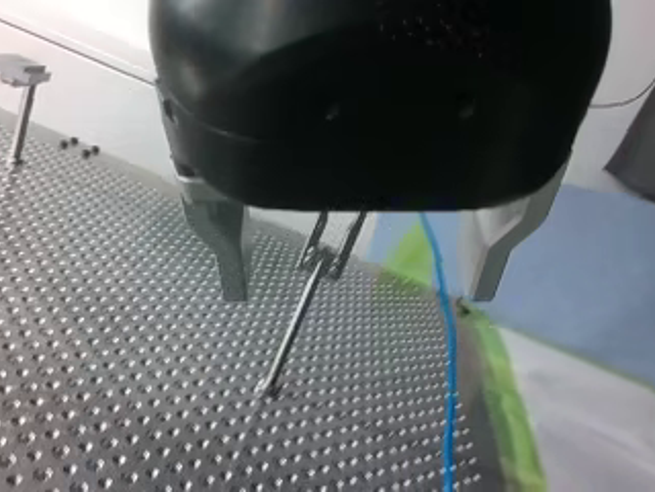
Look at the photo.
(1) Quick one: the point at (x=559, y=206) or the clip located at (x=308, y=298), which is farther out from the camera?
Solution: The point at (x=559, y=206)
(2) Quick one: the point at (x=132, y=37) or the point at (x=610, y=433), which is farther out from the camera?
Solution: The point at (x=132, y=37)
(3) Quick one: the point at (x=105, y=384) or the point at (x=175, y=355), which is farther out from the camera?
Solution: The point at (x=175, y=355)
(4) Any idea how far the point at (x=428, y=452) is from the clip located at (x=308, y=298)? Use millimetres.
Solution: Roughly 155 mm
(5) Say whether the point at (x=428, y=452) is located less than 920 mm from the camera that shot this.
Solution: Yep
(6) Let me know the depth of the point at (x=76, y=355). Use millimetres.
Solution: Roughly 420 mm
